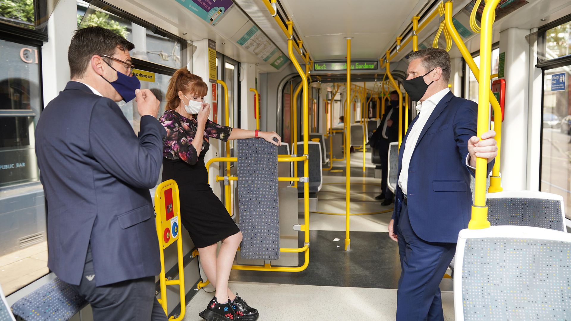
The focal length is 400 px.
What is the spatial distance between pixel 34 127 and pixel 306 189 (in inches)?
91.2

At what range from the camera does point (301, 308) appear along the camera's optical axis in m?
3.23

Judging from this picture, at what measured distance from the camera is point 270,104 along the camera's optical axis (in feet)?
26.0

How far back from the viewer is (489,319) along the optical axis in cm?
146

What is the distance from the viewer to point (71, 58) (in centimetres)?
156

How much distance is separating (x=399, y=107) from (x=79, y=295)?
4806mm

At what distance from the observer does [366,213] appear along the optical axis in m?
6.48

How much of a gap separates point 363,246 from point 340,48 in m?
3.33

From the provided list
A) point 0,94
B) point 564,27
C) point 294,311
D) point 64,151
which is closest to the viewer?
point 64,151

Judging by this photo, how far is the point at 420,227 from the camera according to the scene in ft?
6.79

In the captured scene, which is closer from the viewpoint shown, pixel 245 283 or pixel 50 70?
pixel 50 70

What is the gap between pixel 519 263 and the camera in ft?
4.75

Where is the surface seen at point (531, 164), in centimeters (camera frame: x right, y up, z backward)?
(272, -4, -443)

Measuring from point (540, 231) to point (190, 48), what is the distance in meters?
3.57

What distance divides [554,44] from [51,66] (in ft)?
14.4

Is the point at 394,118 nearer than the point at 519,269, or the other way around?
the point at 519,269

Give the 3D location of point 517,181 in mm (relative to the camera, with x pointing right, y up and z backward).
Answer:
(2610, -239, -4520)

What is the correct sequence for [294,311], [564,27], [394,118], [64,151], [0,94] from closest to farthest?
[64,151]
[0,94]
[294,311]
[564,27]
[394,118]

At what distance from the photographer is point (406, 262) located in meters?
2.24

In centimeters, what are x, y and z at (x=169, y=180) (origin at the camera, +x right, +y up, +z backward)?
(-71, -12, -244)

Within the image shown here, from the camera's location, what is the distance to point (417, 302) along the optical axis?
7.01 feet

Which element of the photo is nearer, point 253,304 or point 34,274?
point 34,274

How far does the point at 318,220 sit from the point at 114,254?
4.74 meters
